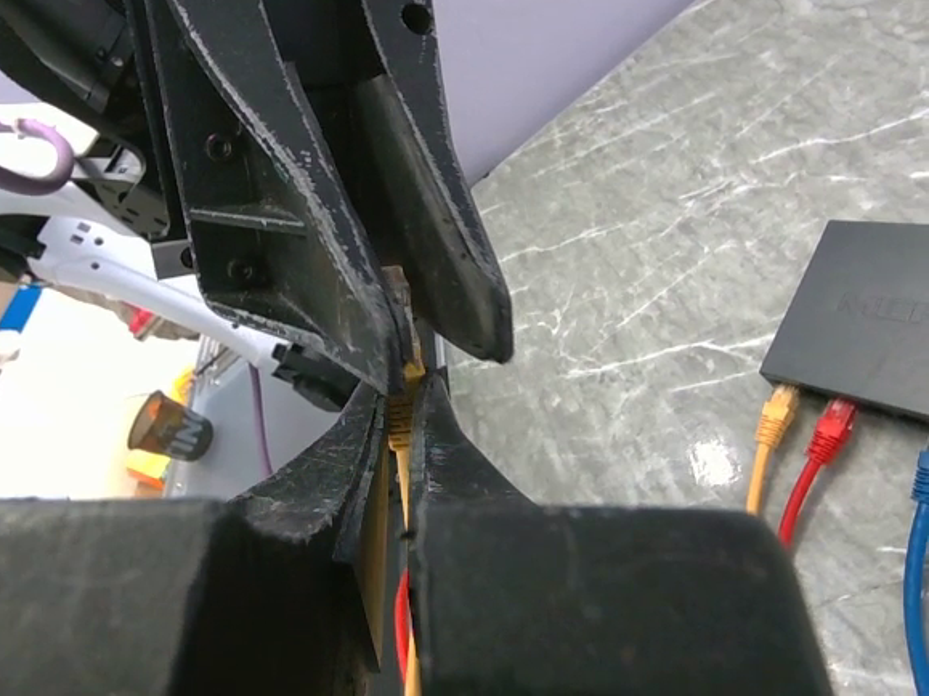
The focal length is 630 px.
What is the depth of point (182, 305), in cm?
47.5
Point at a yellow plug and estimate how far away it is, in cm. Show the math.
Pixel: (780, 408)
Opposite edges: (748, 493), (788, 386)
Span in the image = sqrt((788 - 748)**2 + (493 - 386)**2) = 114 px
True span ~ 6.1 cm
Distance = focal length * true span / span in the image = 630 * 6.1 / 114 = 33.7 cm
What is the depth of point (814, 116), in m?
0.430
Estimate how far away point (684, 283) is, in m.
0.442
